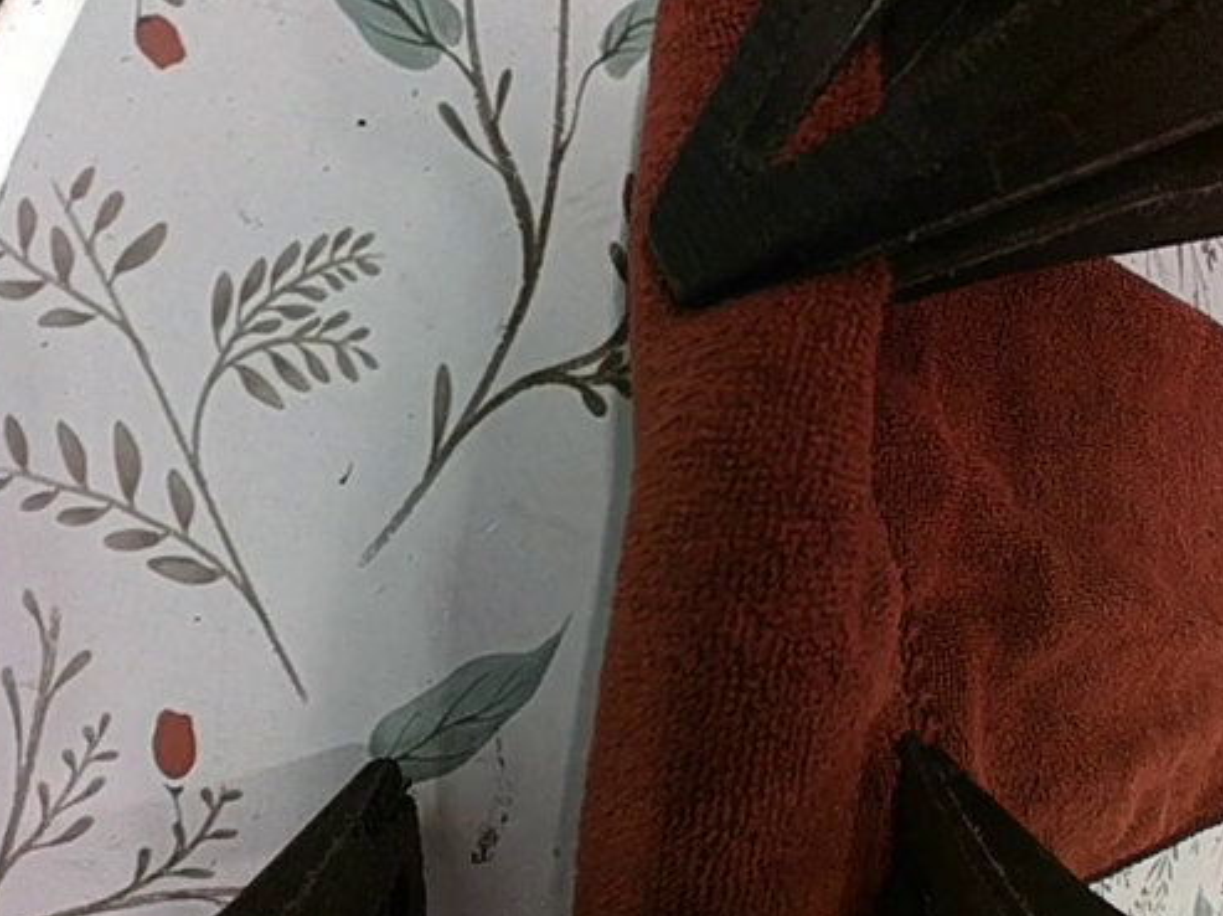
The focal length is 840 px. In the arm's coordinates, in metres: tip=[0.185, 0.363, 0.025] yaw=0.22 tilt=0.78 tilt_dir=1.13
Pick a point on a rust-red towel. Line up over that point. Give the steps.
Rust-red towel: pixel (983, 520)
Where the gripper would land: (654, 797)
Error right in the image ~ 0.077 m
Error up in the image ~ 0.030 m
Image right, in the arm's axes = (cos(yaw), sin(yaw)) = (cos(0.22), sin(0.22)) = (0.976, 0.218)
Image up, in the arm's axes = (-sin(yaw), cos(yaw)) = (-0.218, 0.976)
Move = error right * image right + error up * image up = 0.077 * (0.976, 0.218) + 0.030 * (-0.218, 0.976) = (0.069, 0.046) m
New position = tip + move = (0.185, 0.363) + (0.069, 0.046) = (0.254, 0.409) m
Length of the move = sqrt(0.069**2 + 0.046**2) = 0.083 m
Lined up to begin with (within 0.02 m)? 0.083 >= 0.02, so no
